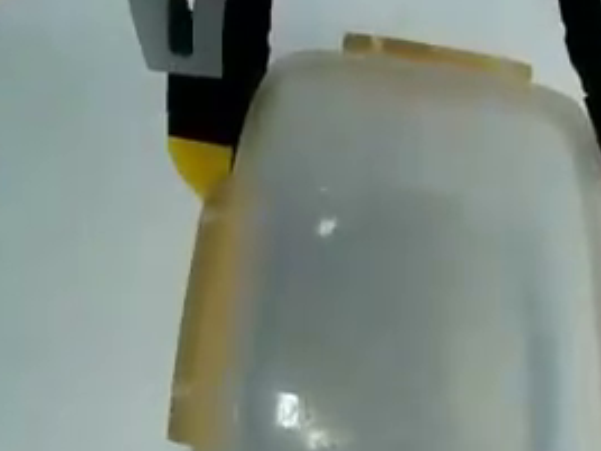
Between the point at (135, 380) and the point at (108, 180), the one closer to the camera is the point at (135, 380).
Looking at the point at (250, 126) and the point at (133, 308), what sits nearer the lens is the point at (250, 126).
The camera sees the point at (57, 68) at a depth of 10 inches.
From the lens, the point at (146, 146) is about 9 inches away.
The direct distance between the point at (57, 68) and the point at (250, 126) works out to 8 inches.
The estimated depth of the point at (28, 405) from the camera is 6 inches.
